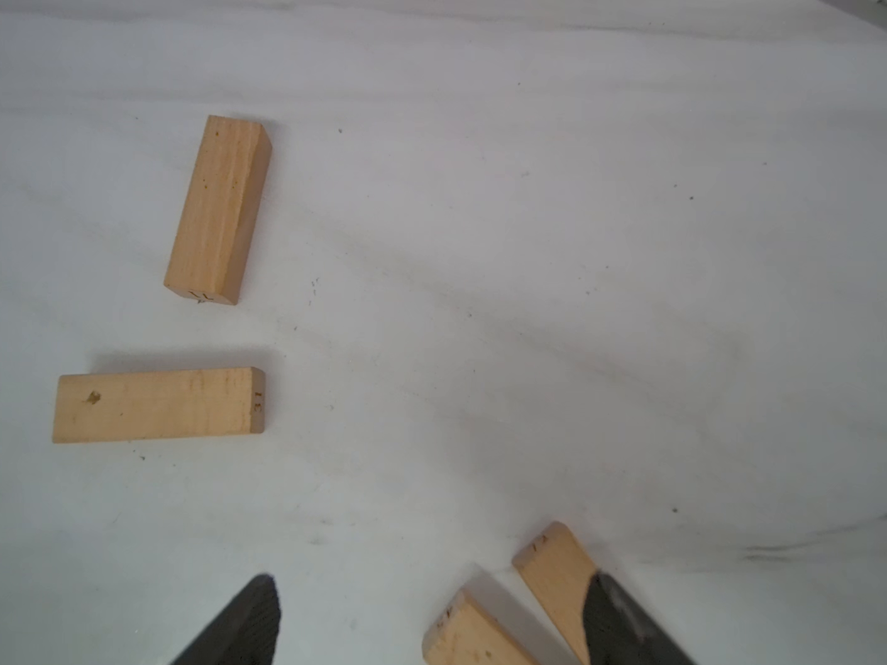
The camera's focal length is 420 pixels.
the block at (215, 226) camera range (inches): 6.9
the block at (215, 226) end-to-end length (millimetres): 77
